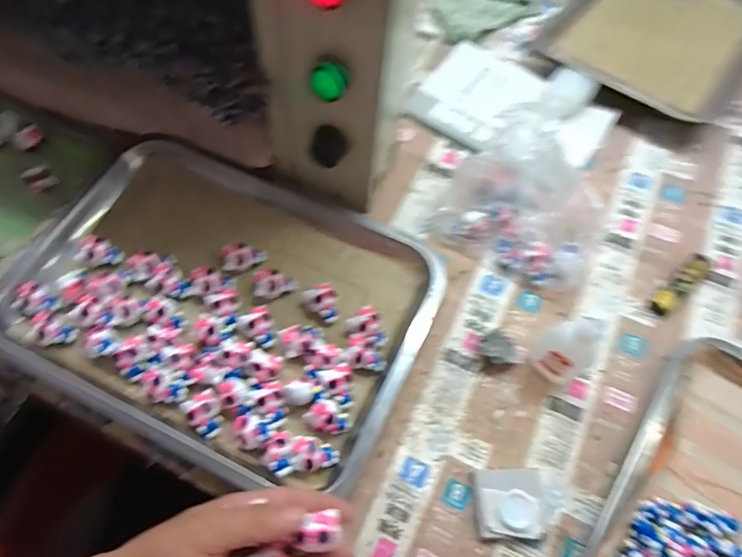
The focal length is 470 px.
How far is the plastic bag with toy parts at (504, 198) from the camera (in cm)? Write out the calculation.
Opposite edges: (458, 166), (597, 232)
Actual size ≈ 14.0 cm
Apparent size = √((597 − 458)² + (232 − 166)²) = 154 px
Depth = focal length × actual size ÷ apparent size = 470 × 14.0 ÷ 154 = 42.7 cm
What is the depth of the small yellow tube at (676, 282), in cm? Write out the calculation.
Opposite edges: (707, 256), (652, 313)
Actual size ≈ 7.4 cm
Apparent size = √((707 − 652)² + (313 − 256)²) = 79 px
Depth = focal length × actual size ÷ apparent size = 470 × 7.4 ÷ 79 = 44.0 cm
